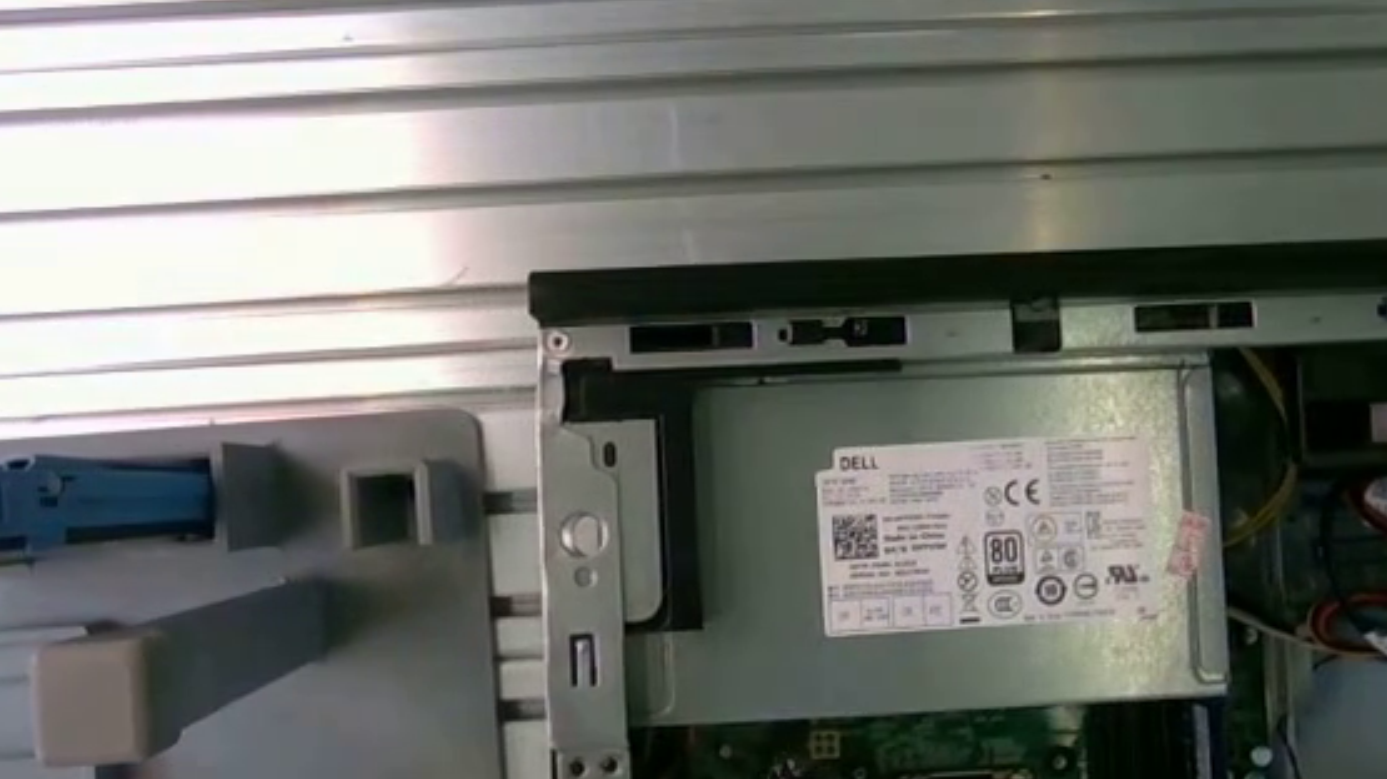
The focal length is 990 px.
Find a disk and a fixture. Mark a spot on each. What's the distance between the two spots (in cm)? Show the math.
Disk: at (61, 505), depth ≈ 25.3 cm
Fixture: at (196, 680), depth ≈ 26.5 cm
Difference across the image ≈ 5.6 cm
Depth difference = 26.5 − 25.3 = 1.2 cm
Distance = √(difference across the image² + depth difference²) = √(5.6² + 1.2²) = 5.7 cm
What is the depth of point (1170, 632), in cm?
22.5
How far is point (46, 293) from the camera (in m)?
0.379
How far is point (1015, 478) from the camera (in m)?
0.225
